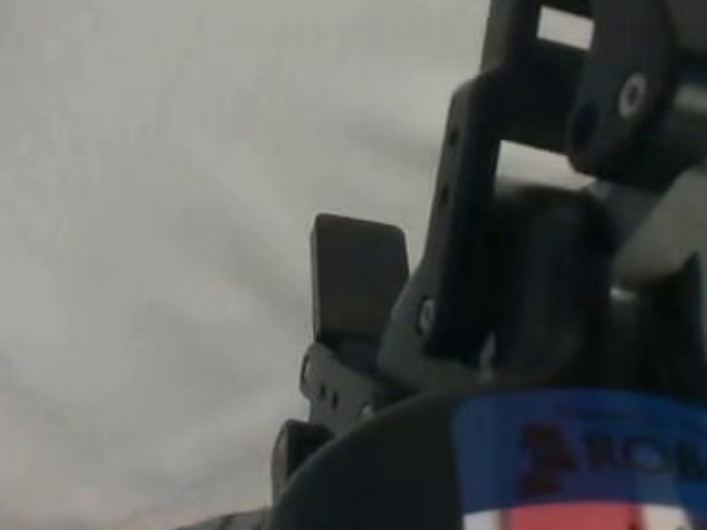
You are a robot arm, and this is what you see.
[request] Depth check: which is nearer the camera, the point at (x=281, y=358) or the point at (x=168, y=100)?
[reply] The point at (x=168, y=100)
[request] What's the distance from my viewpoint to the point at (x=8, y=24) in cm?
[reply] 36.3 cm
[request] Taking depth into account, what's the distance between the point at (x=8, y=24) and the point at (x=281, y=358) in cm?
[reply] 32.6 cm
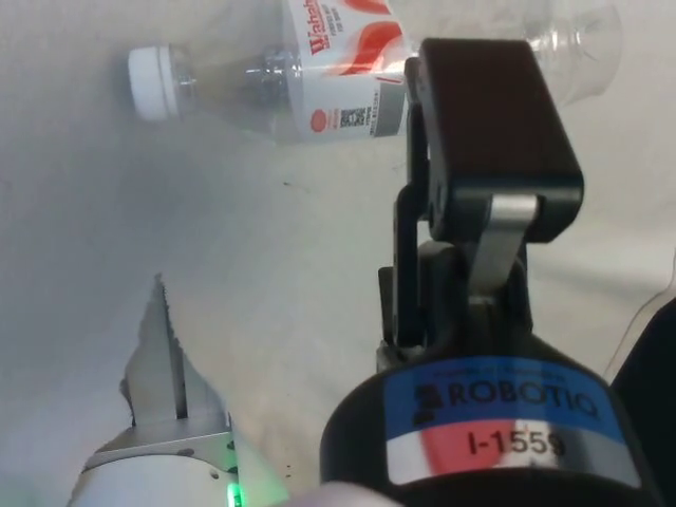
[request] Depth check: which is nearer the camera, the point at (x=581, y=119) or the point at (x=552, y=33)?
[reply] The point at (x=552, y=33)
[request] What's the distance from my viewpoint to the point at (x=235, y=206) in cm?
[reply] 39.1 cm
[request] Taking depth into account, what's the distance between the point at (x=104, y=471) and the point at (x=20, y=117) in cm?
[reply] 29.7 cm
